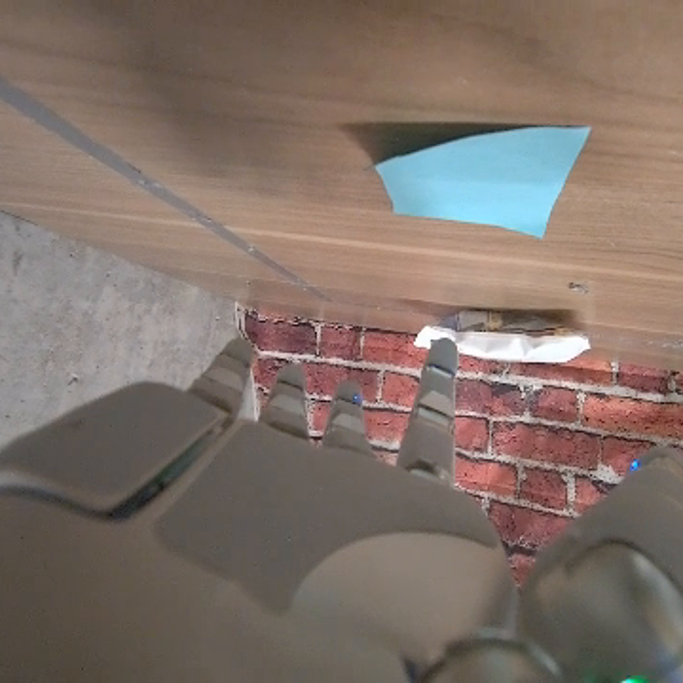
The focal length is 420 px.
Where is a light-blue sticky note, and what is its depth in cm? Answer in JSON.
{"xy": [486, 179], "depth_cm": 16.2}
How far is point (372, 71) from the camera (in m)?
0.121
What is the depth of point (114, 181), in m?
0.244
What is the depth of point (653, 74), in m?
0.106
